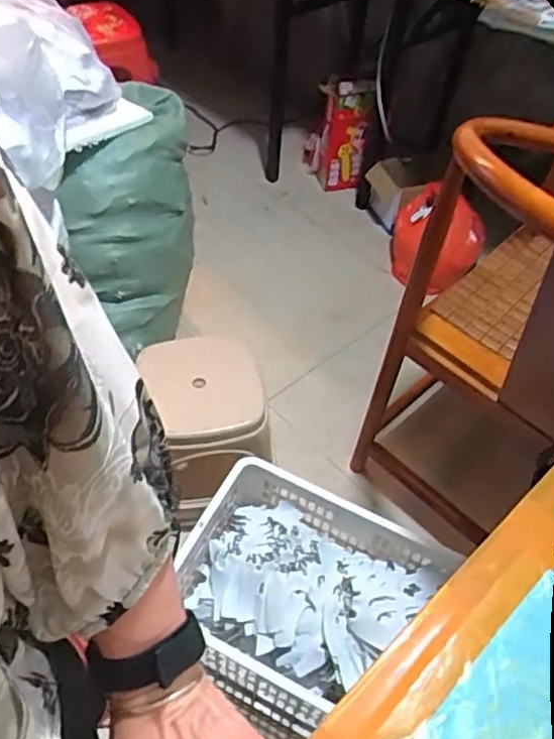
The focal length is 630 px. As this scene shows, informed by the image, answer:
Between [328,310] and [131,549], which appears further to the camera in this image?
[328,310]

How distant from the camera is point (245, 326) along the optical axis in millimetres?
1536

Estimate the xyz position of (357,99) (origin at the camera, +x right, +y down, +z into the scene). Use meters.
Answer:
(0.236, -0.792, 1.845)

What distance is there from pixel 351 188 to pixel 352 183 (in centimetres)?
4.0

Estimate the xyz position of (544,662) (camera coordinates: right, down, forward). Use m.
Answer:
(0.183, 0.201, 0.428)

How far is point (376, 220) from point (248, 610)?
126.3cm

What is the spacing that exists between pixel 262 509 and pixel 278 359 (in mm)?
471

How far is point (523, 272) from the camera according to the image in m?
1.109

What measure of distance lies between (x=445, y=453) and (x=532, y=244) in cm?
44.8

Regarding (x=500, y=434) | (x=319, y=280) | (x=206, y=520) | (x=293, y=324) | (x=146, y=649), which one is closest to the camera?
(x=146, y=649)

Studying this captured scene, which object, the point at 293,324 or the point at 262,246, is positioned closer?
the point at 293,324

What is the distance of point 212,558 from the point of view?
1047 mm

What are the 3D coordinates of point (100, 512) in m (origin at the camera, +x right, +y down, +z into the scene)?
(-0.078, 0.063, 0.273)

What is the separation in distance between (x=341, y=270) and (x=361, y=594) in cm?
100.1

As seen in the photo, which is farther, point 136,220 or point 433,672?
point 136,220

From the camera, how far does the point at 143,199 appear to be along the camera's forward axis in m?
1.249

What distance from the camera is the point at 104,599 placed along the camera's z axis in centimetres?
31.2

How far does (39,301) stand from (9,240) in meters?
0.024

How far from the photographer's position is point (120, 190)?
4.013 feet

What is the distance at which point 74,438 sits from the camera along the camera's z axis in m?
0.250

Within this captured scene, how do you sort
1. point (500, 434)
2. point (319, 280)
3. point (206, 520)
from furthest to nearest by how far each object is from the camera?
point (319, 280), point (500, 434), point (206, 520)

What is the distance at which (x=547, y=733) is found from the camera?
1.320 feet

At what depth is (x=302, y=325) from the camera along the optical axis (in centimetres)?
157.5
